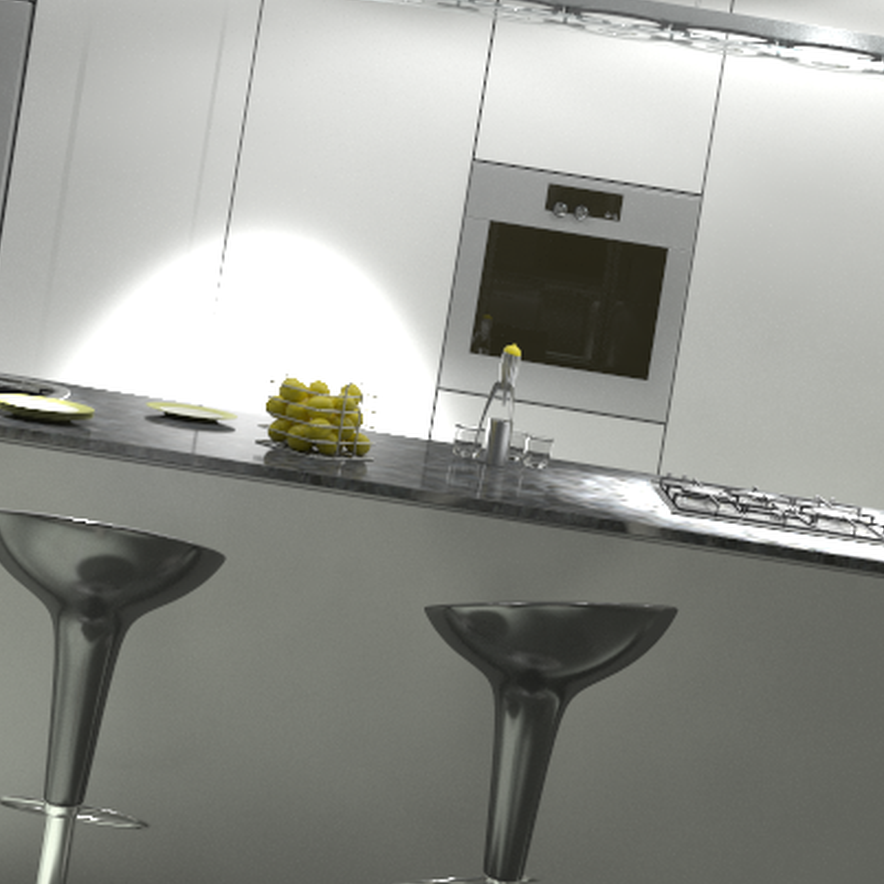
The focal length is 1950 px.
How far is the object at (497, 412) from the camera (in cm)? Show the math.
Edge pixels: (512, 343), (489, 464)
Physical size ≈ 29.1 cm
Apparent size = √((512 - 489)² + (464 - 343)²) = 123 px
Depth = focal length × physical size / apparent size = 1950 × 29.1 / 123 = 461.3 cm
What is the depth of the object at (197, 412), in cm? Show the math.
Edge pixels: (147, 405), (236, 418)
Physical size ≈ 21.0 cm
Apparent size = √((236 - 147)² + (418 - 405)²) = 90 px
Depth = focal length × physical size / apparent size = 1950 × 21.0 / 90 = 455.0 cm
